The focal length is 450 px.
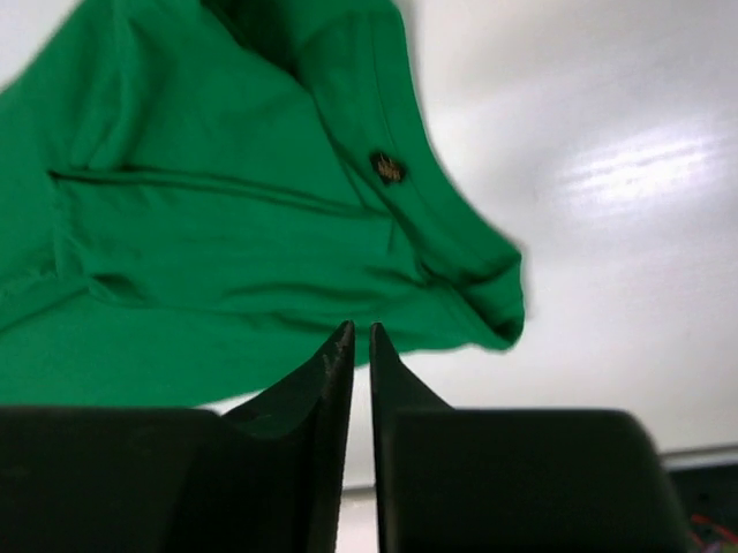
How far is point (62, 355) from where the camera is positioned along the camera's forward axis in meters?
0.318

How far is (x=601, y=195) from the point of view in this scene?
0.209 m

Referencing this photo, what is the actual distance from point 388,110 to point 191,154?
10.0 centimetres

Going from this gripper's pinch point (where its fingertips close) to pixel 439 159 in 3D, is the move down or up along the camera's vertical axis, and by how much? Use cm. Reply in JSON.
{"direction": "up", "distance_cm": 7.2}

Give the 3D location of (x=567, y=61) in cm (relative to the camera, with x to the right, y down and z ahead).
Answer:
(7.7, -8.6, 18.3)

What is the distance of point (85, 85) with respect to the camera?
21.0cm

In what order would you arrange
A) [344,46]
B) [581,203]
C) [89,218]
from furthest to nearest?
1. [89,218]
2. [581,203]
3. [344,46]

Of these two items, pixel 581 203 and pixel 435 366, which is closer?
pixel 581 203

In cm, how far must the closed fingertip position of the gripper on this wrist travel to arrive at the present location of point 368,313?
10.6

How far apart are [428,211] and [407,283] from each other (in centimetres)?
4.1

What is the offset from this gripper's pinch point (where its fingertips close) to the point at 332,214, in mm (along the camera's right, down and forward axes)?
(-17, -48, 78)

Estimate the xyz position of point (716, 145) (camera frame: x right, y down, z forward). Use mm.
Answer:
(144, -55, 191)

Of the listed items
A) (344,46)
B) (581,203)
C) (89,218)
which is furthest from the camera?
(89,218)

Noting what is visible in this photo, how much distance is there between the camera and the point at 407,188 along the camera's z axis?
217mm

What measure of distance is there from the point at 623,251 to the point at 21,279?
35.2 centimetres

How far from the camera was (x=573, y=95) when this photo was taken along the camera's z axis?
0.189m

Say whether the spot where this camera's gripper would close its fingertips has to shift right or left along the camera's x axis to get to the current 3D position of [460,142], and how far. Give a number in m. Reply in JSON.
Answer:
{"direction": "right", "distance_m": 0.043}

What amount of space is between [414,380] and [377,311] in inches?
6.21

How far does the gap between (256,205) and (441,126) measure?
0.100 metres

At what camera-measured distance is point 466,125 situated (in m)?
0.202

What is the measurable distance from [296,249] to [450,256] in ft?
0.266

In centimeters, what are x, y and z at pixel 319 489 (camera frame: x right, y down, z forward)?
(-0.8, 3.0, 6.2)

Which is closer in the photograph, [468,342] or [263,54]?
[263,54]

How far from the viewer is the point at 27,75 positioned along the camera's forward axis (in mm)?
211

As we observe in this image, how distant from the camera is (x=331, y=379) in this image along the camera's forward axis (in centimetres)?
9.6

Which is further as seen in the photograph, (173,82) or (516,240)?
(516,240)

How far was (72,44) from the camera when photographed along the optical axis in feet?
0.659
